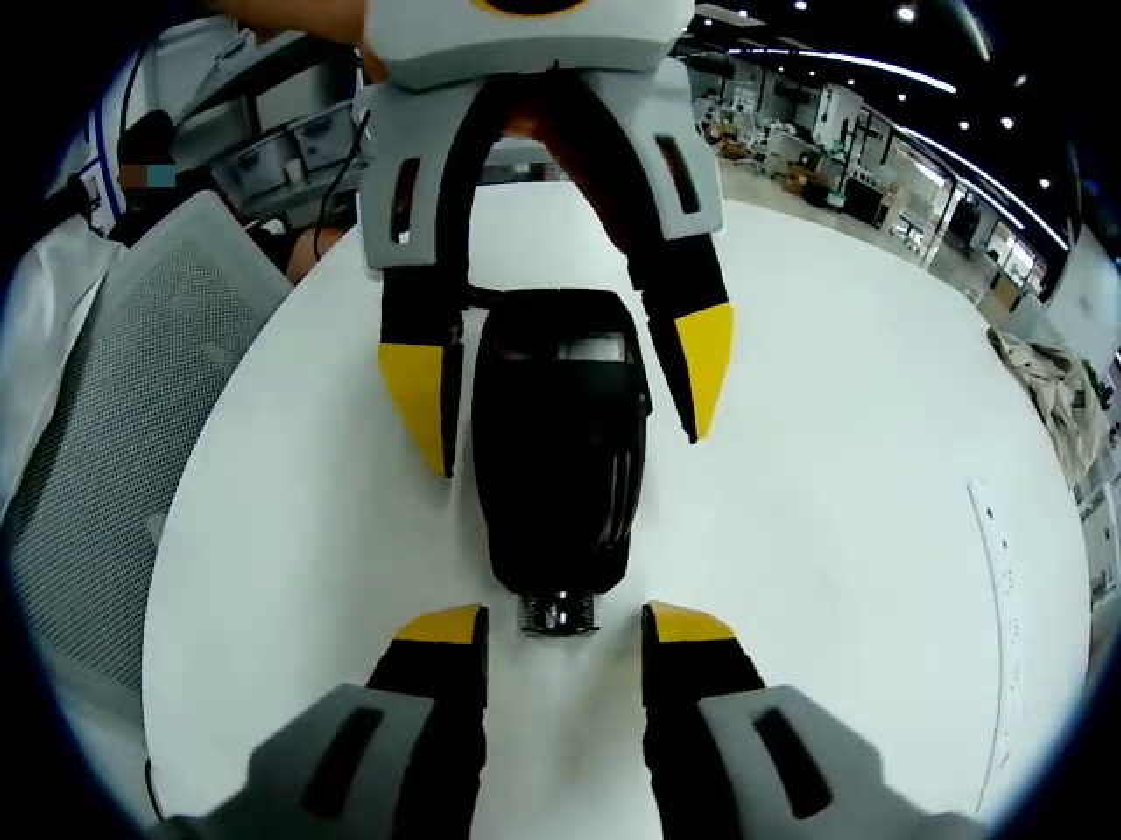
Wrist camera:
Input: Tell me the distance from the camera to the case at <561, 440>. Use cm.
Output: 8.4
Input: Determine whether the case at <561, 440> is wider than 10 cm. Yes or no?
Output: No
Input: the depth at the metal blade hook at <561, 613>? Use cm.
Output: 11.0
